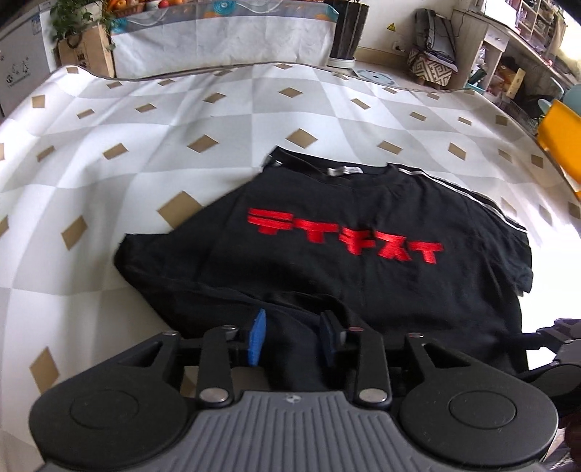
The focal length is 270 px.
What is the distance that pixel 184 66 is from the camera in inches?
44.38

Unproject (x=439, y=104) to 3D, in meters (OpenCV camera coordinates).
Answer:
(0.468, -0.468, 0.668)

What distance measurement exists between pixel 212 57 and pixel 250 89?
0.962m

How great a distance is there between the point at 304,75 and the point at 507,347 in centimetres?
71.5

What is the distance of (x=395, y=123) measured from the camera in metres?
0.544

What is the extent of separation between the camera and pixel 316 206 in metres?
0.280

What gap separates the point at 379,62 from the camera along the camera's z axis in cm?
152.0

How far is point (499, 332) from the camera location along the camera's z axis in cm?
22.1

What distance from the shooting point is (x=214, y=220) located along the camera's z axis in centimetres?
25.4

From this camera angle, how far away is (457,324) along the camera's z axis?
8.94 inches

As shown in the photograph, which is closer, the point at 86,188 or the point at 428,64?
the point at 86,188

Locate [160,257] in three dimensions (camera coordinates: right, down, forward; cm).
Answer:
(-12.1, 0.5, 22.8)

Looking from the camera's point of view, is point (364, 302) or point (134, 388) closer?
point (134, 388)

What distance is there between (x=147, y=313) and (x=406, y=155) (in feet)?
1.567

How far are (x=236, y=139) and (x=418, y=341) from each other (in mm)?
428

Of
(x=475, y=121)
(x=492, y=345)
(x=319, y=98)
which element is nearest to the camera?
(x=492, y=345)

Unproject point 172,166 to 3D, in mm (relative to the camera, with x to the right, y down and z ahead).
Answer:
(-182, -131, 371)

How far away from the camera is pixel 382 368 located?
2.84 inches

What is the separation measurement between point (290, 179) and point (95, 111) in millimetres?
561

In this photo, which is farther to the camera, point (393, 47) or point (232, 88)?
point (393, 47)

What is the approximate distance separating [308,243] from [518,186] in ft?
1.738

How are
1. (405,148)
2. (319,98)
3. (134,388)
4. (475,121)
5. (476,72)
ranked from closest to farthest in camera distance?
(134,388) < (405,148) < (319,98) < (475,121) < (476,72)

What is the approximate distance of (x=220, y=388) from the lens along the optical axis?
0.208ft
